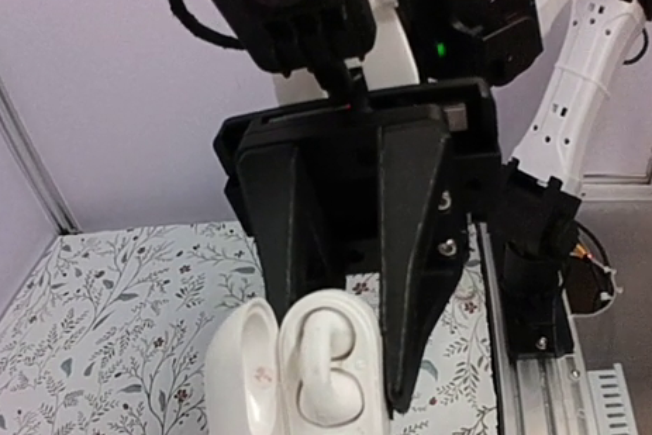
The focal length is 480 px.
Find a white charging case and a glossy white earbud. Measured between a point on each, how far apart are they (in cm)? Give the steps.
White charging case: at (261, 434), depth ~ 9.6 cm
Glossy white earbud: at (330, 401), depth ~ 10.3 cm
Offset across the image ~ 1.5 cm
Depth offset = 10.3 - 9.6 = 0.7 cm
Total distance = sqrt(offset across the image**2 + depth offset**2) = sqrt(1.5**2 + 0.7**2) = 1.7 cm
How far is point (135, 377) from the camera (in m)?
0.516
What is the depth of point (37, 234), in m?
0.772
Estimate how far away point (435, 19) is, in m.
0.218
